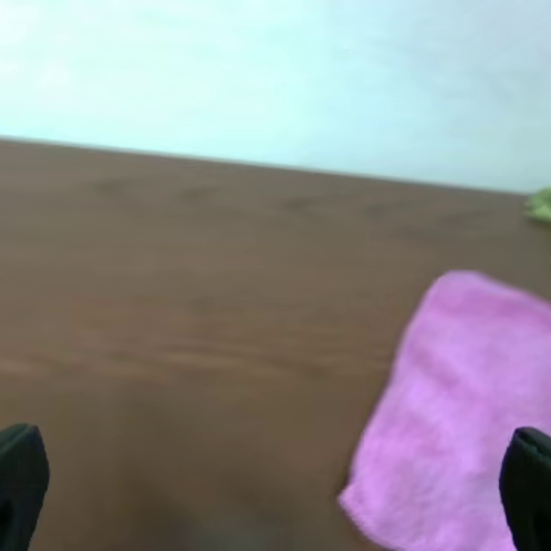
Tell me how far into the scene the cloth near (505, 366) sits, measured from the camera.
Around 0.395 m.
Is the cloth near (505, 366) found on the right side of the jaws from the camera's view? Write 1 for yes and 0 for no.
1
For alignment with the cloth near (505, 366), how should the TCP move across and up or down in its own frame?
Right by 0.188 m / down by 0.166 m.
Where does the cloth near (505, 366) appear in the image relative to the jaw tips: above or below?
Above.
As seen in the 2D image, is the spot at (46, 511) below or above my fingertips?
Below.
